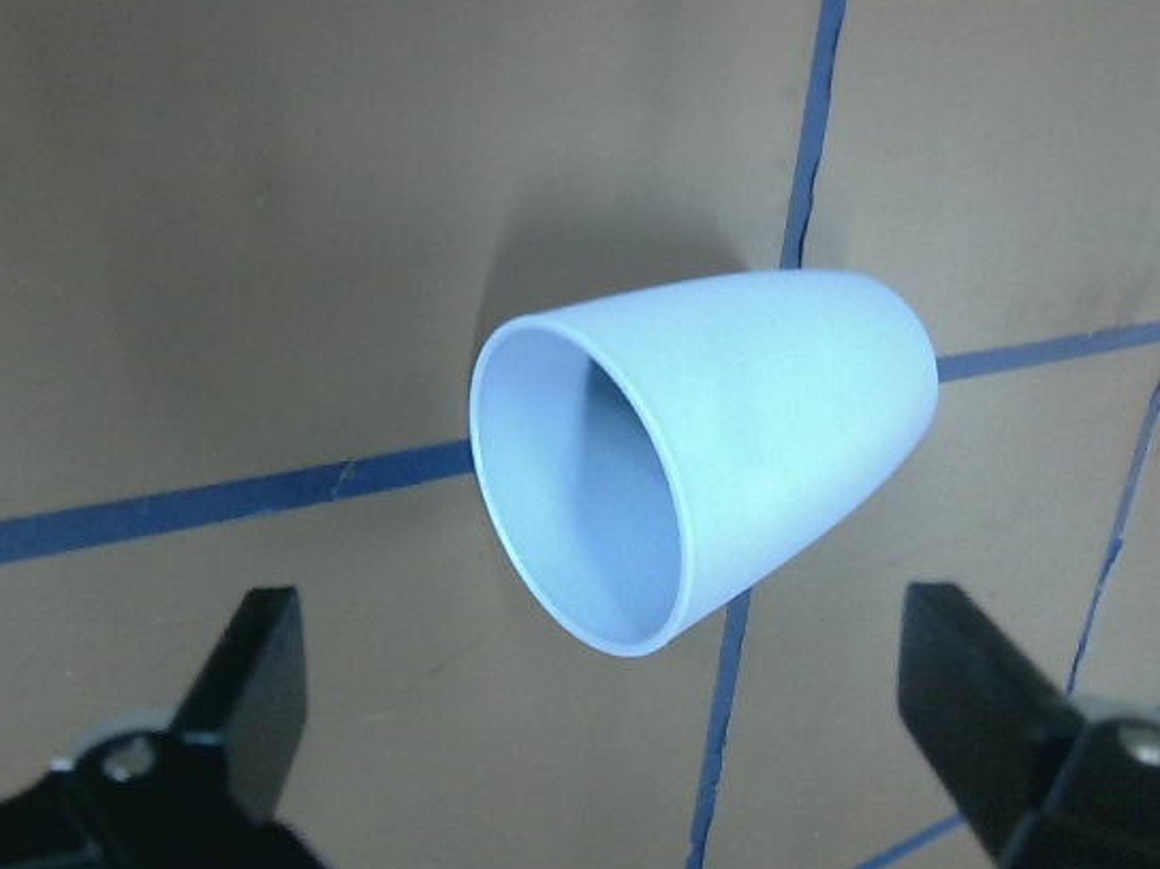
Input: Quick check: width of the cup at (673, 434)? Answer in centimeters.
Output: 7.2 cm
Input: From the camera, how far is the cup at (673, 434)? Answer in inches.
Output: 7.9 in
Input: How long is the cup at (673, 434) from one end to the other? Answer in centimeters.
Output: 12.0 cm
